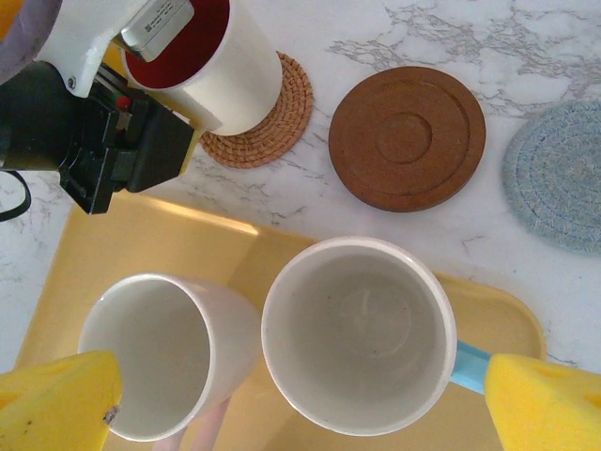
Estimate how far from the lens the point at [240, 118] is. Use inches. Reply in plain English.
The point at [240, 118] appears at a camera distance of 10.4 in.
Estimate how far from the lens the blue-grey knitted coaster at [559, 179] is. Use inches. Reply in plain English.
The blue-grey knitted coaster at [559, 179] appears at a camera distance of 9.3 in.
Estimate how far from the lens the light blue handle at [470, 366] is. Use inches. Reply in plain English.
The light blue handle at [470, 366] appears at a camera distance of 6.0 in.
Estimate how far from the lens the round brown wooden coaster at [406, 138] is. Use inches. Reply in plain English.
The round brown wooden coaster at [406, 138] appears at a camera distance of 10.5 in.
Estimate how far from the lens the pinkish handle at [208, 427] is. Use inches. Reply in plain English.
The pinkish handle at [208, 427] appears at a camera distance of 8.7 in.
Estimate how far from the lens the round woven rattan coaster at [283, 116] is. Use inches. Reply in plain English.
The round woven rattan coaster at [283, 116] appears at a camera distance of 11.8 in.
